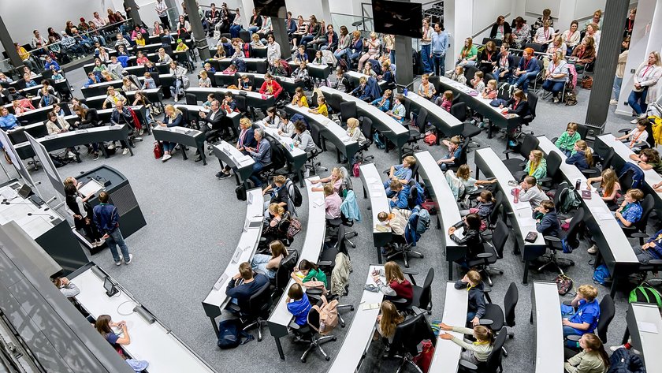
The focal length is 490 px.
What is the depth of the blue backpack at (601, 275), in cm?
704.3
